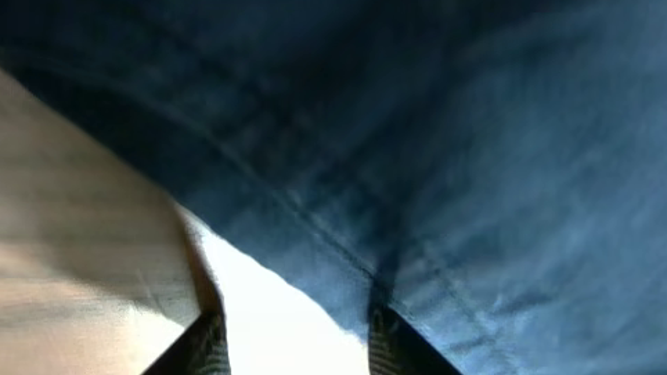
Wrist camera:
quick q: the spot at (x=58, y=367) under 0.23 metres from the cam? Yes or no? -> yes
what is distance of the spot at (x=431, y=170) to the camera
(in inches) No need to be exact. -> approximately 3 inches
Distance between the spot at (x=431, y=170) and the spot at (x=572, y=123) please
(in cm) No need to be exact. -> approximately 3 centimetres
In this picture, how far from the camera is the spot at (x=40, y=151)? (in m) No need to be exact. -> approximately 0.06 metres
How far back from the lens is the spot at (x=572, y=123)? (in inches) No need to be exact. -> approximately 4 inches
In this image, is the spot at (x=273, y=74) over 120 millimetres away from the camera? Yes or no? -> no
